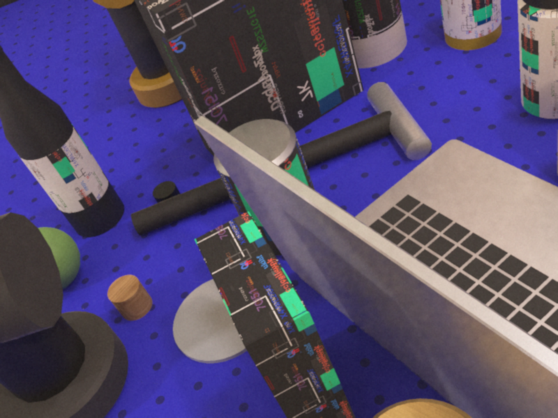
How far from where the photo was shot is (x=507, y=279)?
0.502 meters

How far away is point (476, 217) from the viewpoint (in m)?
0.554

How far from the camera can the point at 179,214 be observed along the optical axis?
0.666 m

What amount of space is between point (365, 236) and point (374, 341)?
20.9 cm

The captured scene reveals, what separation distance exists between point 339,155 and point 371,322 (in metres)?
0.254

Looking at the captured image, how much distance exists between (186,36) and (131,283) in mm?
234

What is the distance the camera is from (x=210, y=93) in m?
0.646

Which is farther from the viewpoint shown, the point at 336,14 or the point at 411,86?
the point at 411,86

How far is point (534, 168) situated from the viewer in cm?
59.1

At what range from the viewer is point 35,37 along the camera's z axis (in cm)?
112.6

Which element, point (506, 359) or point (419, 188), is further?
point (419, 188)

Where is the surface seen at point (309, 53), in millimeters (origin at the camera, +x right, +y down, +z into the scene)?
(32, -163, 682)

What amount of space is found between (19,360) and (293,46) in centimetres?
39.5

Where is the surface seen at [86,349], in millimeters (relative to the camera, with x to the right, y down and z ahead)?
(-163, 119, 547)

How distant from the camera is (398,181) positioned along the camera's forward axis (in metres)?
0.614

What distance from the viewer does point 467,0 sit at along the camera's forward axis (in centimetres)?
69.8

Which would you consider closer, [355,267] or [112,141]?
[355,267]
